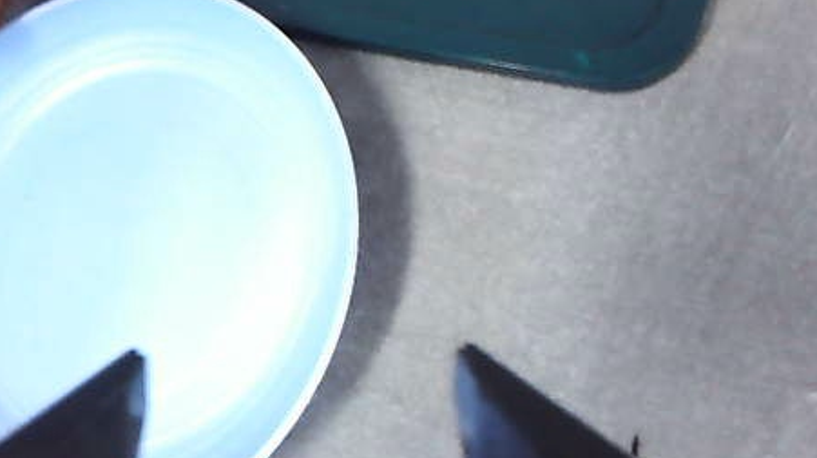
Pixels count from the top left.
**Question:** From the camera's view, does the plate at column 113, row 236 sit left or right of the gripper?
**Answer:** Left

**Question:** Picture the gripper moving 40 centimetres forward the way it points: would its fingertips end up past the plate at column 113, row 236? True or false?
**Answer:** True

